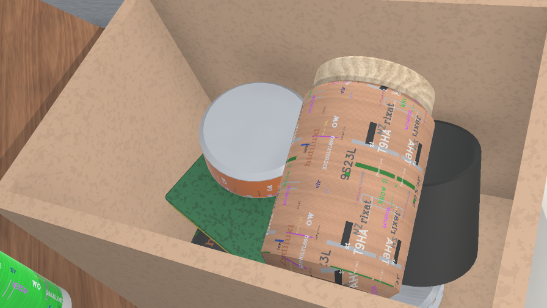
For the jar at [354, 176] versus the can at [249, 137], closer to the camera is the jar.
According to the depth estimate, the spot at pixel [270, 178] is 0.374 m from the camera.
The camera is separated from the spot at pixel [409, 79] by 0.296 m.
